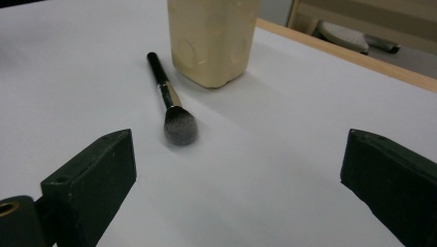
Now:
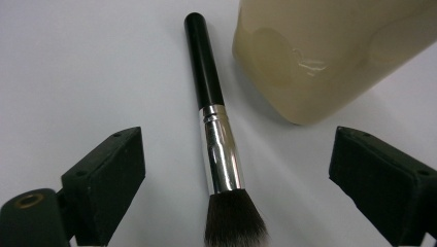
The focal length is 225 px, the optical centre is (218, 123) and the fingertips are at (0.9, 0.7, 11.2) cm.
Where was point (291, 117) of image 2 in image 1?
[207, 84]
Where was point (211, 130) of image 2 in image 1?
[163, 88]
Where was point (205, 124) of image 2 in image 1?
[160, 88]
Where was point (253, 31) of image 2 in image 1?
[177, 43]
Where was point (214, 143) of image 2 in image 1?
[166, 91]
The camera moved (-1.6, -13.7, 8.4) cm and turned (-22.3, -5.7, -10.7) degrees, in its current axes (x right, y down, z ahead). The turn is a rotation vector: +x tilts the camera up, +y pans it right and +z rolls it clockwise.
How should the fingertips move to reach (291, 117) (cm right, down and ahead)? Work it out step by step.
Same point in image 1: (207, 84)
Lens distortion: small
Corrected for the turn = (207, 84) rotated by (22.3, 5.7, 10.7) degrees = (247, -17)
Shift in y = -17 - 117 = -134 px
Pixels from centre = -17 - 123 = -140 px
Depth = (focal length * move down - pixels from centre * move ahead) / shift = (225 * (-13.7) - (-140) * 8.4) / (-134) = (-3082.5 - (-1176)) / (-134) = -1906.5 / (-134) = 14.2 cm
Right of the camera = (x - centre x) * depth / focal length = (291 - 218) * 14.2 / 225 = 4.6 cm
Down from the camera = (y - centre y) * depth / focal length = (117 - 123) * 14.2 / 225 = -0.4 cm
Offset = (right, down, depth) - fingertips = (4.6, -0.4, 14.2) - (0.9, 0.7, 11.2) = (3.7, -1.1, 3.0) cm
Between the fingers? no
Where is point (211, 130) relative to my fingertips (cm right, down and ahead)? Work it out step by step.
Same point in image 1: (163, 88)
Lens distortion: small
Corrected for the turn = (163, 88) rotated by (22.3, 5.7, 10.7) degrees = (197, -20)
Shift in y = -20 - 130 = -150 px
Pixels from centre = -20 - 123 = -143 px
Depth = (focal length * move down - pixels from centre * move ahead) / shift = (225 * (-13.7) - (-143) * 8.4) / (-150) = (-3082.5 - (-1201.2)) / (-150) = -1881.3 / (-150) = 12.5 cm
Right of the camera = (x - centre x) * depth / focal length = (211 - 218) * 12.5 / 225 = -0.4 cm
Down from the camera = (y - centre y) * depth / focal length = (130 - 123) * 12.5 / 225 = 0.4 cm
Offset = (right, down, depth) - fingertips = (-0.4, 0.4, 12.5) - (0.9, 0.7, 11.2) = (-1.3, -0.3, 1.3) cm
Between the fingers? maybe
